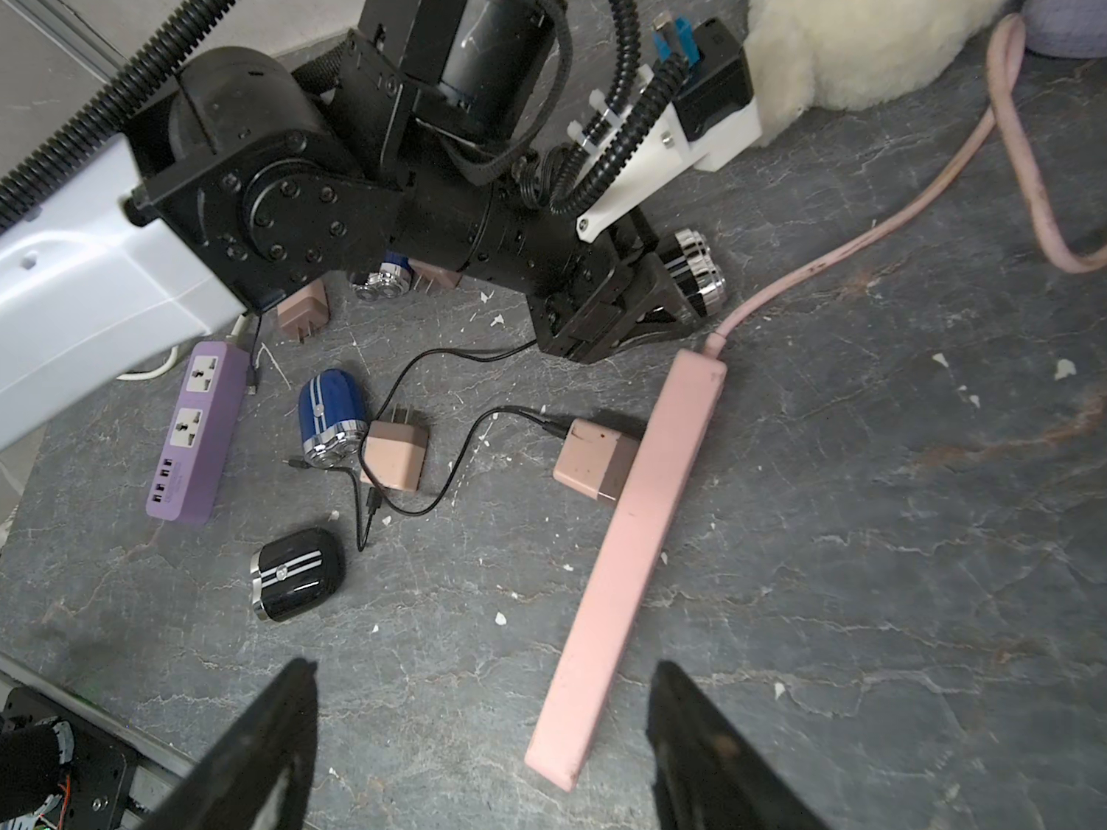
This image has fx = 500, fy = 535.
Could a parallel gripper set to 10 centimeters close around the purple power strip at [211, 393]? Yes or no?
yes

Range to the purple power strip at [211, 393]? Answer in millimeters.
Estimated at 454 millimeters.

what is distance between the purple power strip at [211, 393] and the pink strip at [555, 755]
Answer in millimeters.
Looks like 392 millimeters.

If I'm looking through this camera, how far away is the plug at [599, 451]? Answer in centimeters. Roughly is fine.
Roughly 30 centimeters.

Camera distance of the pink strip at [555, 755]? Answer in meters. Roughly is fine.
Approximately 0.25 meters.

